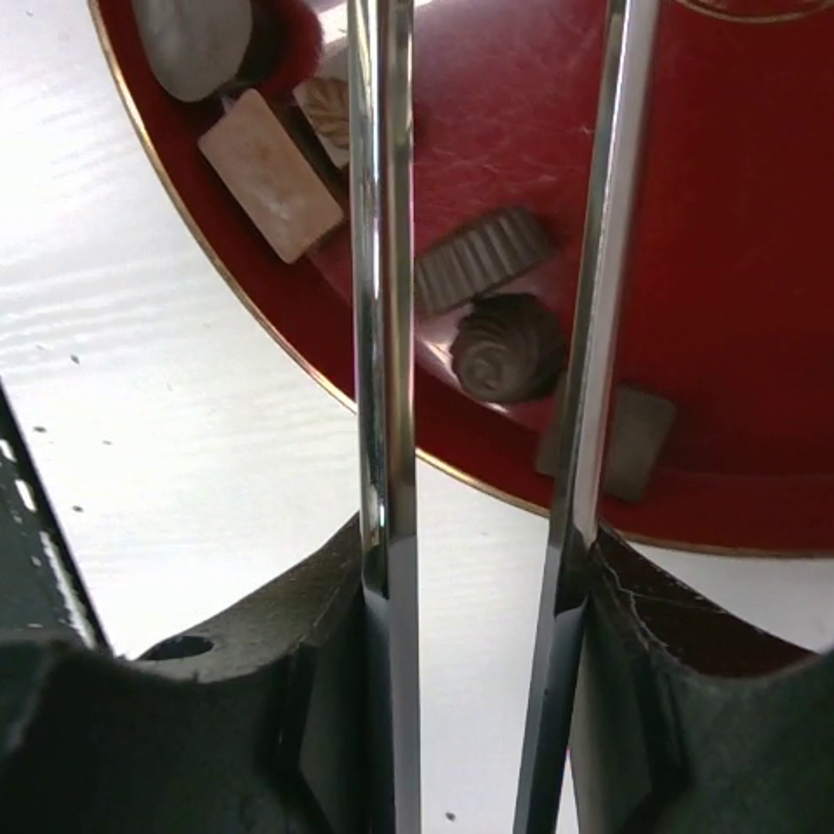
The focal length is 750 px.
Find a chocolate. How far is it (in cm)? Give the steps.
Position in the image: (496, 247)
Edge pixels: (460, 229), (491, 291)
Apparent size = sqrt((491 - 460)**2 + (291 - 229)**2) = 69 px
Actual size ~ 1.6 cm
Distance from the camera = focal length * actual size / apparent size = 750 * 1.6 / 69 = 17.4 cm
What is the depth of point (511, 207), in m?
0.17
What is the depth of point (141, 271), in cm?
21.8
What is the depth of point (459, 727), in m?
0.24
